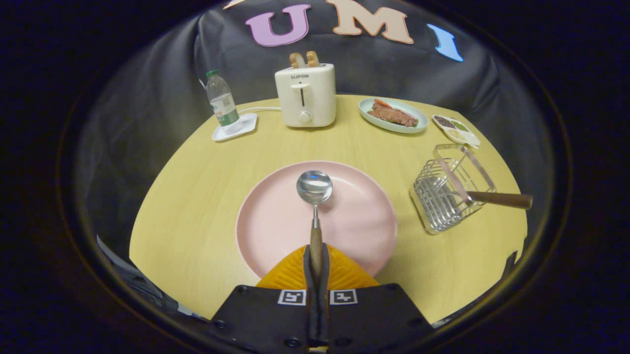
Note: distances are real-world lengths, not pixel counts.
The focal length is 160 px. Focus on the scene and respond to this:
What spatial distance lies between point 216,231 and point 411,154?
1.328 ft

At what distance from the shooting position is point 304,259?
0.112 m

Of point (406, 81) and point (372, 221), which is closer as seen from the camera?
point (372, 221)

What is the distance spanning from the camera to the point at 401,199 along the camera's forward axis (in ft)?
0.755

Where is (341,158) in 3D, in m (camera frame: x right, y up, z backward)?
(0.044, 0.054, -0.300)

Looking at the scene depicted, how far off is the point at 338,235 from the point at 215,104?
446 millimetres

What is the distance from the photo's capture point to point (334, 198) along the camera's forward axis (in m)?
0.235

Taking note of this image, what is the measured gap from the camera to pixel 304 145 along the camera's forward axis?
335 mm

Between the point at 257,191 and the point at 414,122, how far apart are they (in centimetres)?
37.6

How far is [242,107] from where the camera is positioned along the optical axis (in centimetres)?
55.9

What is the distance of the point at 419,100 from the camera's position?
0.542 m

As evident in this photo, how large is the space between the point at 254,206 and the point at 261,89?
70.1cm

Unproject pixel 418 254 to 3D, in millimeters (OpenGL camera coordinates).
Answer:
(135, -111, -166)

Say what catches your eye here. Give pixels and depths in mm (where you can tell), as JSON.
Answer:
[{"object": "cream two-slot toaster", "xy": [305, 96], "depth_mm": 291}, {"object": "round pale pink plate", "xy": [275, 217], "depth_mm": 219}, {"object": "shiny steel spoon", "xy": [314, 189], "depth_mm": 200}, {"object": "small white square tray", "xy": [236, 128], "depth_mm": 397}, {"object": "green cap", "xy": [212, 73]}, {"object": "wooden-handled utensil", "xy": [499, 199]}]

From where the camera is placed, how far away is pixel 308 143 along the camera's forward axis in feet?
1.114

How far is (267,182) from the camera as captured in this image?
237 mm

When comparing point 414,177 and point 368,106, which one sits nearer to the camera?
point 414,177

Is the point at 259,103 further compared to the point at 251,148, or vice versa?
the point at 259,103
